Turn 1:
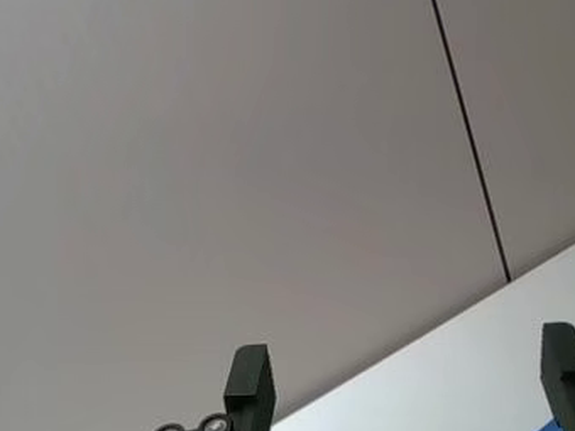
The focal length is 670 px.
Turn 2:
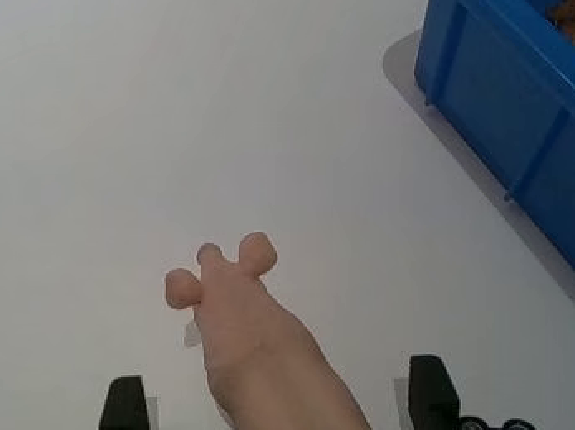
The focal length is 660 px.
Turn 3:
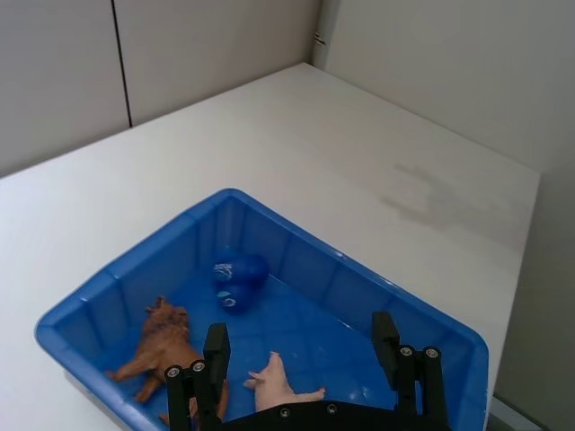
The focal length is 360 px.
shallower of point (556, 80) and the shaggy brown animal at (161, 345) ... shaggy brown animal at (161, 345)
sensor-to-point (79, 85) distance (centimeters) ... 39
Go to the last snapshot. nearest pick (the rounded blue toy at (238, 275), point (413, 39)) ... rounded blue toy at (238, 275)
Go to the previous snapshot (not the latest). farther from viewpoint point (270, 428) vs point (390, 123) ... point (390, 123)
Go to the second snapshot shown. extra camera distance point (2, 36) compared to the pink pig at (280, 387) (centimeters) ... 9
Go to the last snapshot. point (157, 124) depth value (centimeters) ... 47
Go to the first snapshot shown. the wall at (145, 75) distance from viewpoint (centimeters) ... 46
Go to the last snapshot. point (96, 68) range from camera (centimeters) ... 40
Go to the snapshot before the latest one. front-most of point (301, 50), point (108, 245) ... point (108, 245)
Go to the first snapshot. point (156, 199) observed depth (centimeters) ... 48
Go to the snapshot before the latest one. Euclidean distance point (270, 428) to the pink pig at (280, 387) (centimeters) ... 1
